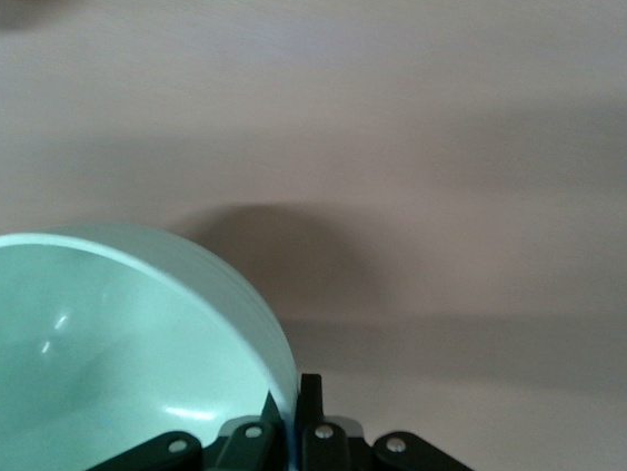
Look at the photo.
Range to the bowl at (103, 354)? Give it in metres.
0.184 m

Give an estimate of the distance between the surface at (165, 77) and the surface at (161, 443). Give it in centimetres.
13.9 cm

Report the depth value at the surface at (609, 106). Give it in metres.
0.143 m

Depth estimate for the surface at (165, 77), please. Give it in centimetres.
18.0 cm

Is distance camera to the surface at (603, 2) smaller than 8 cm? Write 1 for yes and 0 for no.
0

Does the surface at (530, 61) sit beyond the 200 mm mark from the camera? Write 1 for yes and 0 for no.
0

